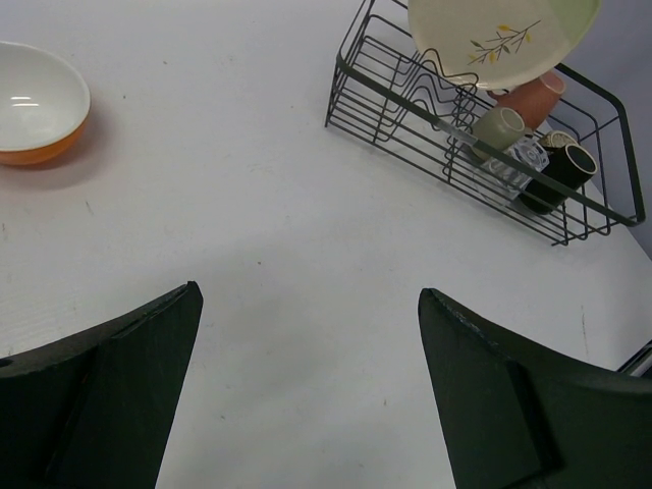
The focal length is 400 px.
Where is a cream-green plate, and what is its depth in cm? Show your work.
Location: (507, 41)
Endpoints: (417, 44), (576, 44)
Apparent span = 576 − 417 = 159 px
Physical span ≈ 18.2 cm
Distance from the camera = focal length × physical span / apparent span = 400 × 18.2 / 159 = 45.8 cm
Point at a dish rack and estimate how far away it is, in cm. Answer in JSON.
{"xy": [429, 116], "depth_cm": 41.1}
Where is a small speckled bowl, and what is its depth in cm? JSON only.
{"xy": [44, 92], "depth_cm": 36.1}
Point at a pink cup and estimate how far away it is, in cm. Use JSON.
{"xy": [533, 99], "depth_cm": 54.0}
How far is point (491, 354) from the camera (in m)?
0.086
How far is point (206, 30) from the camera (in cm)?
50.7
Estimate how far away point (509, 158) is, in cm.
42.8
